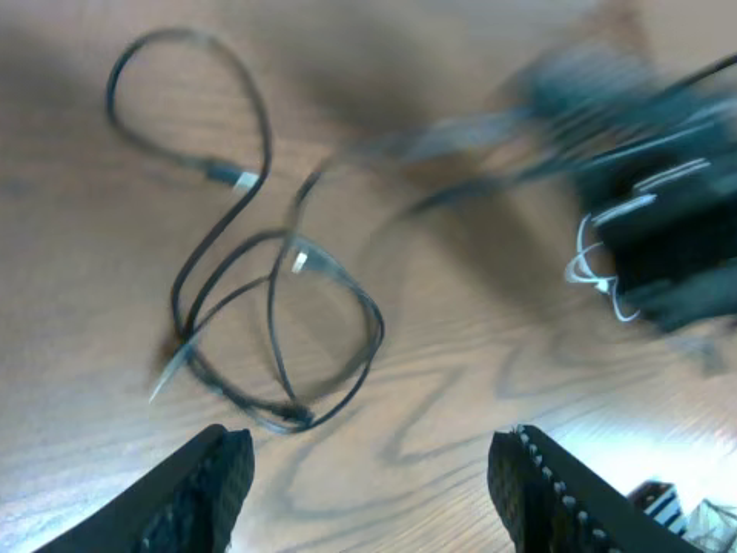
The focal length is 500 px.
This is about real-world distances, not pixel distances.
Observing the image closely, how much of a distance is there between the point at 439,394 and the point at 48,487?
0.286 m

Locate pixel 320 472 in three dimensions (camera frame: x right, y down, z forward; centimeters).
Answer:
(-3.4, 14.0, 35.6)

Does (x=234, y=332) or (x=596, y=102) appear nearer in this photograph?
(x=596, y=102)

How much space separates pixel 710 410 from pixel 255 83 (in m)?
0.740

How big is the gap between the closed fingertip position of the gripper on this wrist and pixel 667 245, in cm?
16.0

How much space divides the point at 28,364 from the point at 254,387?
13.1 centimetres

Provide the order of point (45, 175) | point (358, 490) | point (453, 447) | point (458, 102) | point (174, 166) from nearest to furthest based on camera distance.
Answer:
1. point (45, 175)
2. point (174, 166)
3. point (358, 490)
4. point (453, 447)
5. point (458, 102)

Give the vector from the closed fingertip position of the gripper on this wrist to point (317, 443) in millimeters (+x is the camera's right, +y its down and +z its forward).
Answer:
(-37, 86, 264)

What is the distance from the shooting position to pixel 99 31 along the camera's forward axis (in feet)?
1.093

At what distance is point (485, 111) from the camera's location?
0.551m

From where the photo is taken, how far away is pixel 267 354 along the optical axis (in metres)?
0.353

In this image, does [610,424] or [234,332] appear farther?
[610,424]

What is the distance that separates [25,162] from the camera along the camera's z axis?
293 millimetres

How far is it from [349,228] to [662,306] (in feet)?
0.861

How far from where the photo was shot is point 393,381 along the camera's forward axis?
0.407m

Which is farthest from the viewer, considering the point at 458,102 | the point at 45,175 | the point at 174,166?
the point at 458,102

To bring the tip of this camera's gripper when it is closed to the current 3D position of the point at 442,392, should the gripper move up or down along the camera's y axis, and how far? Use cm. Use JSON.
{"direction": "down", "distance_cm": 6.7}

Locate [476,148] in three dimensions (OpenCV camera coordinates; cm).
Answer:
(11.5, -13.6, 52.9)

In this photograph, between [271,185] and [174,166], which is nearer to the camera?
[174,166]

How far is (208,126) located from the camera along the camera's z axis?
0.363 meters

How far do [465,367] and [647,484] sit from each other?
312 millimetres

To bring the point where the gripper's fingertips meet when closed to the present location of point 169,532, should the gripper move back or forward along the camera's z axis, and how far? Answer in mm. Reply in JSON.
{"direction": "back", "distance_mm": 27}

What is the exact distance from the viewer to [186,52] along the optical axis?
365 millimetres

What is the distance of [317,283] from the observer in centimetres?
38.7

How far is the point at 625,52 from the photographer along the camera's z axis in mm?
792

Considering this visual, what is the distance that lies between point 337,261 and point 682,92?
26.5cm

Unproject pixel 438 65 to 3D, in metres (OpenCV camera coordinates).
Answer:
(0.074, -0.222, 0.524)
